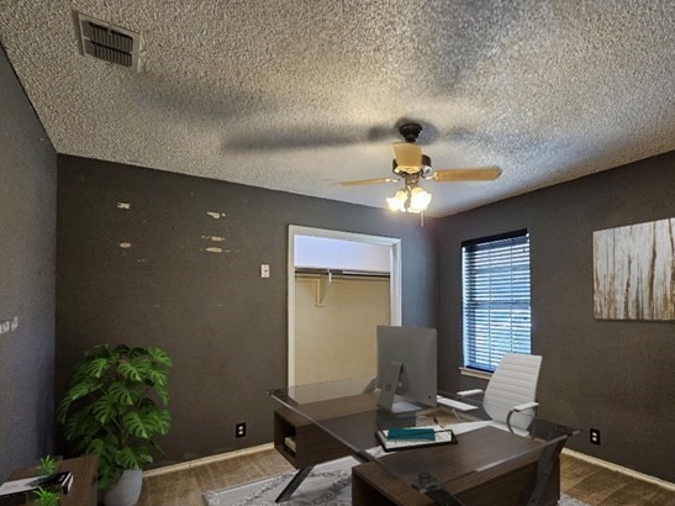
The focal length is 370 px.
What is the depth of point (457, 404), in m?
2.26
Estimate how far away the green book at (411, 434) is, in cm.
173.3
